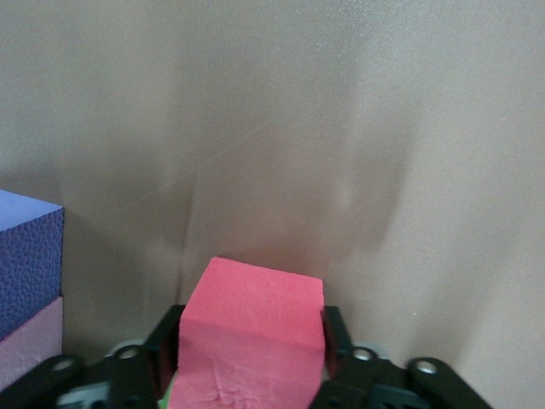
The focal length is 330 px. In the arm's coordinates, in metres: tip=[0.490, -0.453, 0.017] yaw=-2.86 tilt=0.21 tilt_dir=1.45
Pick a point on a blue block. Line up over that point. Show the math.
Blue block: at (31, 221)
Spot straight below the gripper: (254, 333)
Gap right in the image ≈ -0.110 m
Gap up in the image ≈ 0.057 m
Image right, in the arm's axes = (cos(yaw), sin(yaw)) = (cos(-2.86), sin(-2.86)) = (-0.961, -0.278)
Image up, in the arm's axes = (-sin(yaw), cos(yaw)) = (0.278, -0.961)
Move = gap right * image right + gap up * image up = -0.110 * (-0.961, -0.278) + 0.057 * (0.278, -0.961) = (0.122, -0.024) m
Target = tip + move = (0.490, -0.453) + (0.122, -0.024) = (0.612, -0.477) m
Distance to move = sqrt(0.122^2 + (-0.024)^2) = 0.124 m
Lined up to begin with (within 0.02 m)? 0.124 >= 0.02, so no
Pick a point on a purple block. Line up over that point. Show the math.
Purple block: at (32, 342)
Spot straight below the gripper: (254, 333)
Gap right in the image ≈ -0.126 m
Gap up in the image ≈ -0.015 m
Image right, in the arm's axes = (cos(yaw), sin(yaw)) = (cos(-2.86), sin(-2.86)) = (-0.961, -0.278)
Image up, in the arm's axes = (-sin(yaw), cos(yaw)) = (0.278, -0.961)
Move = gap right * image right + gap up * image up = -0.126 * (-0.961, -0.278) + (-0.015) * (0.278, -0.961) = (0.117, 0.049) m
Target = tip + move = (0.490, -0.453) + (0.117, 0.049) = (0.607, -0.404) m
Distance to move = sqrt(0.117^2 + 0.049^2) = 0.127 m
Lined up to begin with (within 0.02 m)? 0.127 >= 0.02, so no
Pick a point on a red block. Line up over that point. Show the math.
Red block: at (252, 345)
Spot straight below the gripper: (254, 333)
Gap right in the image ≈ 0.004 m
Gap up in the image ≈ 0.019 m (as if seen from straight overhead; perspective puts the point's pixel below the landing spot)
Image right, in the arm's axes = (cos(yaw), sin(yaw)) = (cos(-2.86), sin(-2.86)) = (-0.961, -0.278)
Image up, in the arm's axes = (-sin(yaw), cos(yaw)) = (0.278, -0.961)
Move = gap right * image right + gap up * image up = 0.004 * (-0.961, -0.278) + 0.019 * (0.278, -0.961) = (0.001, -0.019) m
Target = tip + move = (0.490, -0.453) + (0.001, -0.019) = (0.491, -0.472) m
Distance to move = sqrt(0.001^2 + (-0.019)^2) = 0.019 m
Lined up to begin with (within 0.02 m)? 0.019 < 0.02, so yes
